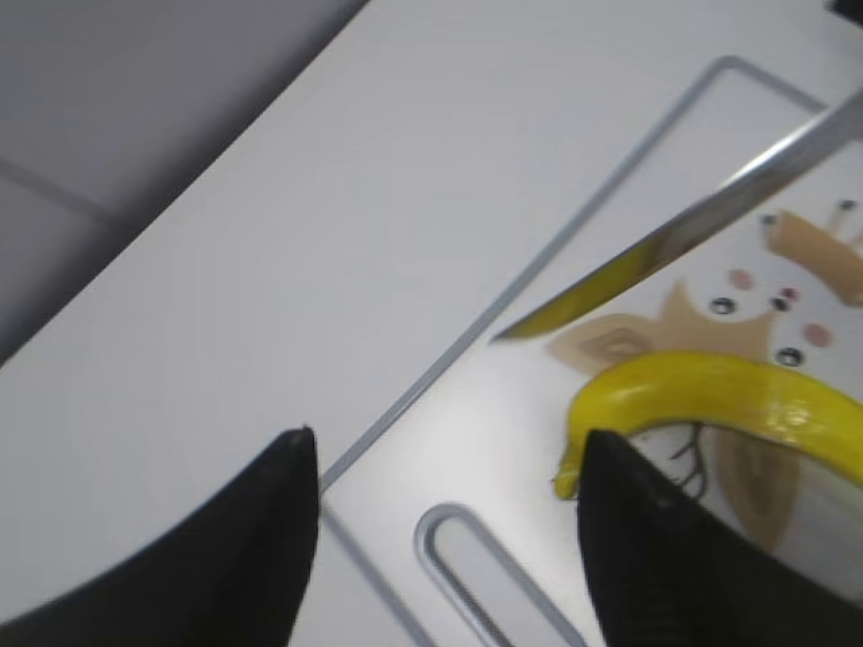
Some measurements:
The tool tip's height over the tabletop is ten inches.
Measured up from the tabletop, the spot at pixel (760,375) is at one inch.
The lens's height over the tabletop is fourteen inches.
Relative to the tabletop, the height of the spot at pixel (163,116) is one inch.
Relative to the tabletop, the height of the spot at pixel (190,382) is zero inches.
